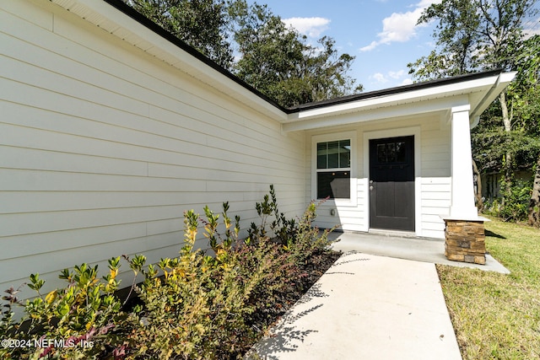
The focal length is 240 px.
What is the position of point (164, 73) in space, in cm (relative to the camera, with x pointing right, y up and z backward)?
(-122, 123, -273)

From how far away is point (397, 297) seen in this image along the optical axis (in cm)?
237

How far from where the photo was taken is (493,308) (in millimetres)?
2119

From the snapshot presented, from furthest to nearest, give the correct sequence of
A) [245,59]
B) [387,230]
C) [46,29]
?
[245,59] → [387,230] → [46,29]

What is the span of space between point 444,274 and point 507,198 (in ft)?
20.4

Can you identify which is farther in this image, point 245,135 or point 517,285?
point 245,135

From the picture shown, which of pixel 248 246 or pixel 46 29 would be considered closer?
pixel 46 29

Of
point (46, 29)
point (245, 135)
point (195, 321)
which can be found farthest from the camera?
point (245, 135)

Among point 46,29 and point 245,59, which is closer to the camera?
point 46,29

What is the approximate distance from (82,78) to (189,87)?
1.21m

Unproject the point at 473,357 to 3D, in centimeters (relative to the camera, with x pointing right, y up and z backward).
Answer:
(133, -116, -154)

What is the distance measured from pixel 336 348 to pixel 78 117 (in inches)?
106

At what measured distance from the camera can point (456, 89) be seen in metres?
3.36

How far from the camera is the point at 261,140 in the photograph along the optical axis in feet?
14.7

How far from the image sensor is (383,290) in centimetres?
252

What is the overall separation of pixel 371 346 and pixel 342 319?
1.12ft

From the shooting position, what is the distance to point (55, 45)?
1.87 metres

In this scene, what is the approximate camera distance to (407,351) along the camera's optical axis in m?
1.62

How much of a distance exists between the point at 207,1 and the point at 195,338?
11339mm

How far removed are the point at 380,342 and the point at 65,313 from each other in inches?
78.3

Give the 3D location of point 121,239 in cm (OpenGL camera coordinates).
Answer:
(-143, -57, -226)

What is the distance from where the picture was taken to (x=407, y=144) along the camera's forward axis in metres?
4.90

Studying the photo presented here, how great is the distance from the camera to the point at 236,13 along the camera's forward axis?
11430 millimetres
